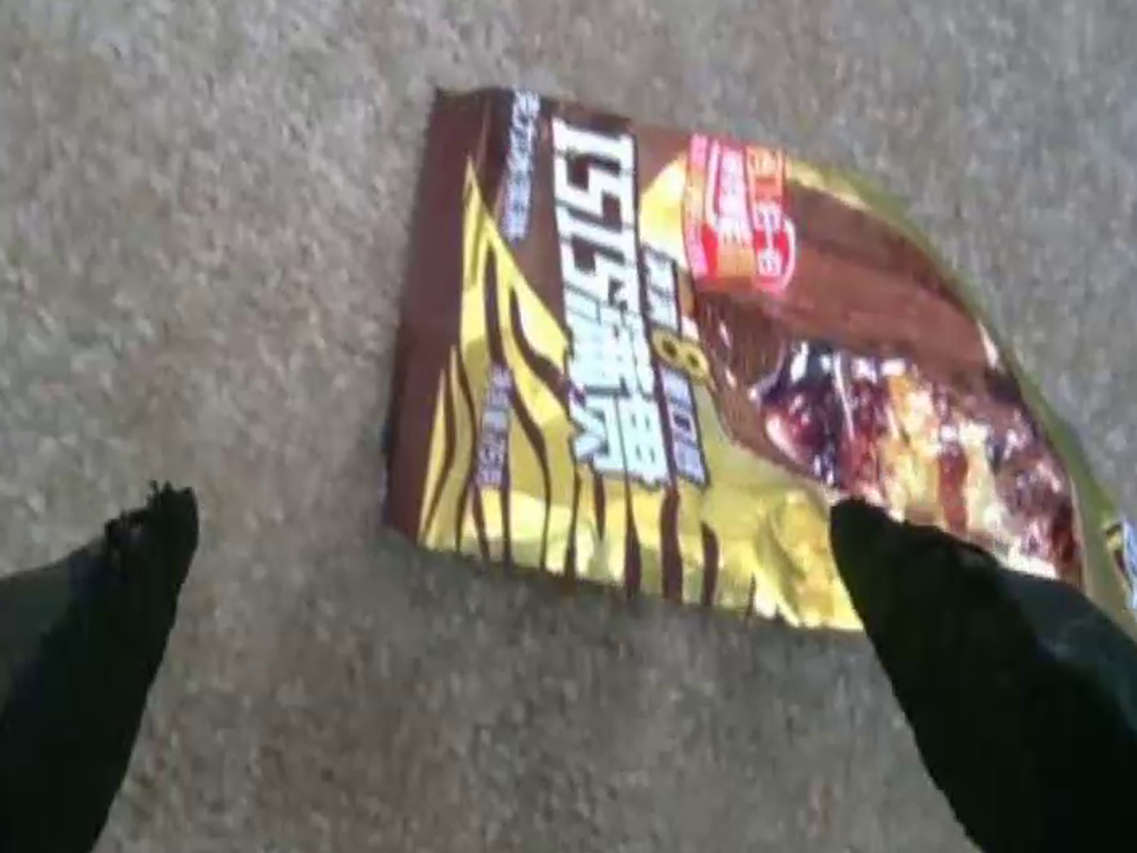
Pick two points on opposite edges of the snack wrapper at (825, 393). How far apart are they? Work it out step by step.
True size ~ 14.2 cm
Edge pixels: (401, 304), (1072, 445)
Size in pixels = sqrt((1072 - 401)**2 + (445 - 304)**2) = 686 px
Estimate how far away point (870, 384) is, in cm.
14.8
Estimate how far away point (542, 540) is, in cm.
13.8
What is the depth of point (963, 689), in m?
0.097
